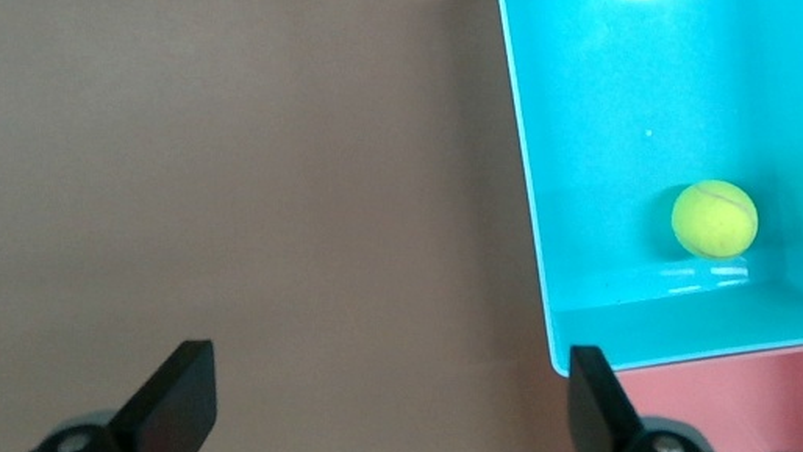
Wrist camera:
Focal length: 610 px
Input: By how much should the gripper move forward to bring its tips level with the tennis ball at <716, 221>? In millimeters, please. No need to be exact. Leave out the unit.
Output: 319
Input: Measure the gap from the fingertips to the blue bin at <677, 50>. In millimeters, please. No need to be exact. Leave out the unit.
Output: 449
Input: So is the tennis ball at <716, 221> left of the fingers, or right of them?
Output: right
